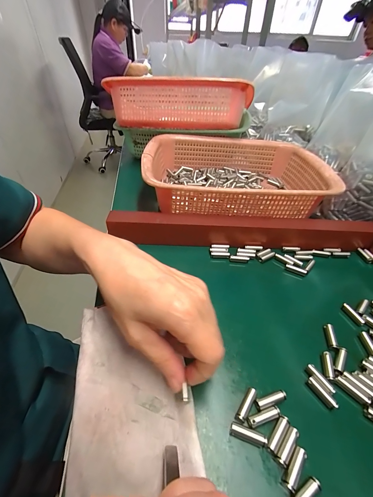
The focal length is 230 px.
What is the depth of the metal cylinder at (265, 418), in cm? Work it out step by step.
Endpoints: (248, 424), (280, 410)
True size ≈ 2.6 cm
Size in the image = √((280 - 248)² + (424 - 410)²) = 35 px
Distance = focal length · true size / size in the image = 230 · 2.6 / 35 = 17.1 cm
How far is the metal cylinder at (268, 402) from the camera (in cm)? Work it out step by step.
Endpoints: (255, 405), (286, 394)
True size ≈ 2.6 cm
Size in the image = √((286 - 255)² + (405 - 394)²) = 33 px
Distance = focal length · true size / size in the image = 230 · 2.6 / 33 = 18.1 cm
